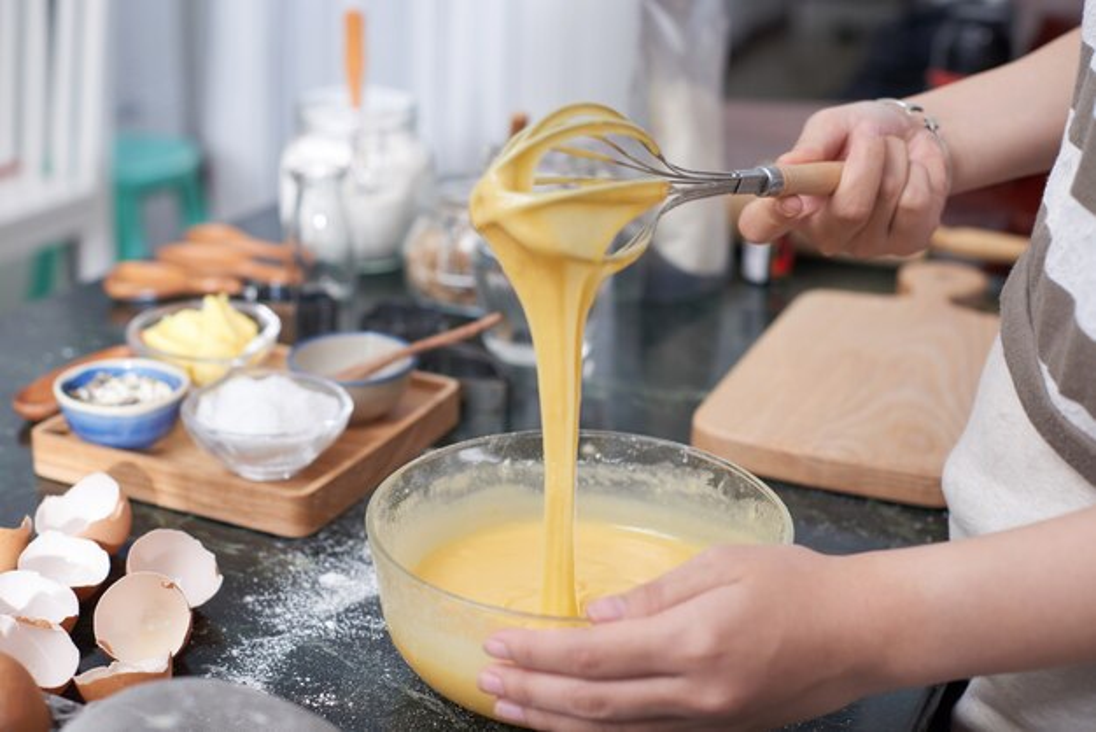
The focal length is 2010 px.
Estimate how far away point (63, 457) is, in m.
1.272
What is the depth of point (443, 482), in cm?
115.8
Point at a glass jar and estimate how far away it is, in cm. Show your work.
Location: (368, 165)
Endpoints: (338, 90), (398, 267)
Apparent size = √((398 - 338)² + (267 - 90)²) = 187 px
True size ≈ 15.6 cm
Distance from the camera = focal length · true size / apparent size = 2010 · 15.6 / 187 = 167.7 cm
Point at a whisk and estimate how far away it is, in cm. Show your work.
Location: (641, 167)
Endpoints: (501, 153), (830, 191)
Apparent size = √((830 - 501)² + (191 - 153)²) = 331 px
True size ≈ 18.1 cm
Distance from the camera = focal length · true size / apparent size = 2010 · 18.1 / 331 = 109.9 cm
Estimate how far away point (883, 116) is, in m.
1.212
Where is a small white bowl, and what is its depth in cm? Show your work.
Location: (270, 443)
Endpoints: (191, 436), (345, 424)
Apparent size = √((345 - 191)² + (436 - 424)²) = 154 px
True size ≈ 9.5 cm
Distance from the camera = focal length · true size / apparent size = 2010 · 9.5 / 154 = 124.0 cm
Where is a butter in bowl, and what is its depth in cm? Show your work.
Location: (205, 335)
Endpoints: (126, 337), (279, 331)
Apparent size = √((279 - 126)² + (337 - 331)²) = 153 px
True size ≈ 10.6 cm
Distance from the camera = focal length · true size / apparent size = 2010 · 10.6 / 153 = 139.3 cm
